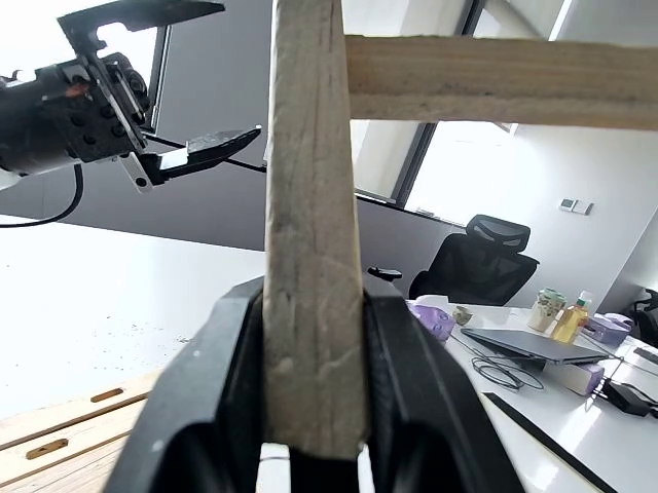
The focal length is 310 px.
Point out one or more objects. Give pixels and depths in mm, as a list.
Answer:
- wooden crossbar (494, 77): 116 mm
- pale wooden leg (311, 196): 87 mm

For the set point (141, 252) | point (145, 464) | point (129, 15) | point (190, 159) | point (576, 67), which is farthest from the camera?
point (141, 252)

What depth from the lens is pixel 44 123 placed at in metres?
0.170

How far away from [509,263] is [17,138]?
1880mm

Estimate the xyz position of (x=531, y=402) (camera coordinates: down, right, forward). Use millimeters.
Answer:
(280, 427, 632)

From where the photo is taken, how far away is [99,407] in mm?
315

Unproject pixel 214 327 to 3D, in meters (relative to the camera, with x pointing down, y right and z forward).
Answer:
(0.015, -0.024, 0.072)

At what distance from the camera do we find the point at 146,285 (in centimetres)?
60.0

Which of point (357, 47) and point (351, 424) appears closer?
point (351, 424)

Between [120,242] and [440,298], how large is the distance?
2.588ft

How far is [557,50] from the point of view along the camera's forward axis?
116 mm

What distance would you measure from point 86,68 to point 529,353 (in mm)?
888

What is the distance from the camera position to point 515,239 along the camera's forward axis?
162.1 centimetres

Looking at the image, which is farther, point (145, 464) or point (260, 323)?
point (260, 323)

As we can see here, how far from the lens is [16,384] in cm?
32.7

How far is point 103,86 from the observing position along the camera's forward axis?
0.167 m

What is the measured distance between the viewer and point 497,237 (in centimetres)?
168.6

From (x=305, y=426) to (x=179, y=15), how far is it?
19.7cm
